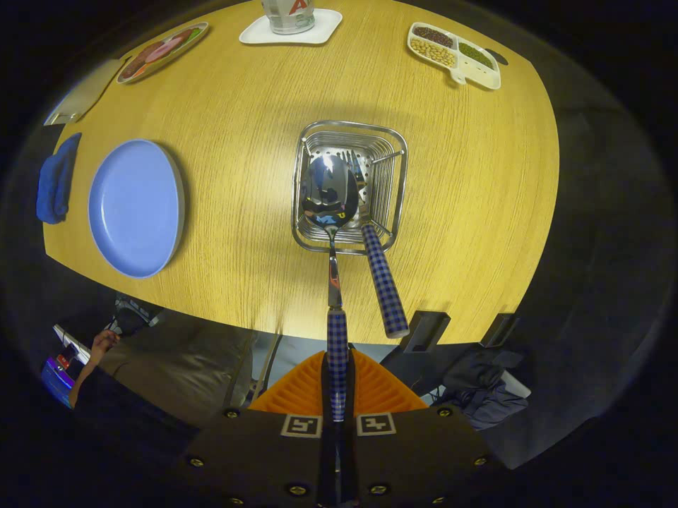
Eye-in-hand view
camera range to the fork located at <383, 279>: 14.1 cm.
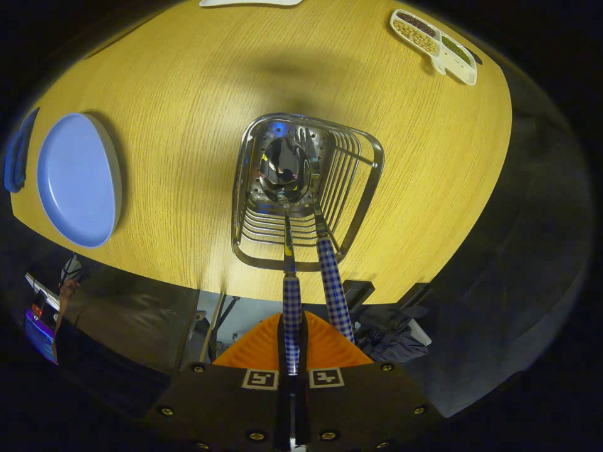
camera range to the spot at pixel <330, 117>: 17.2 cm.
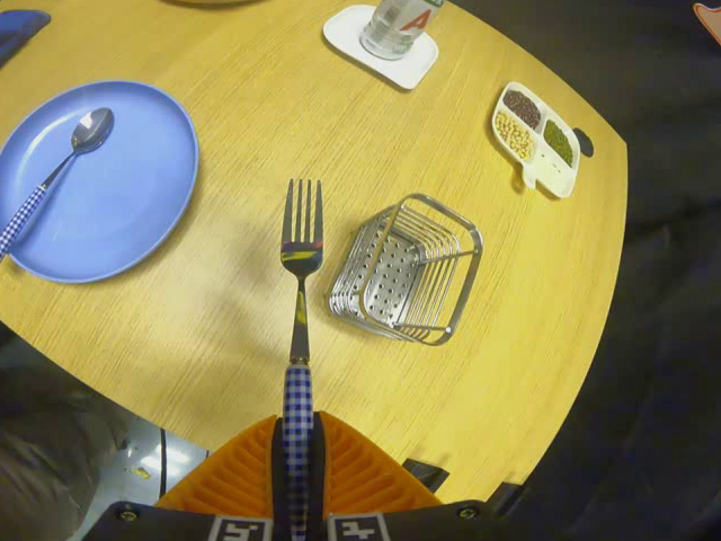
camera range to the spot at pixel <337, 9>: 37.5 cm.
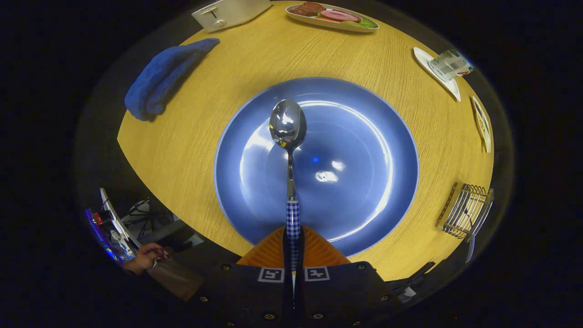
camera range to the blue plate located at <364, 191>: 14.5 cm.
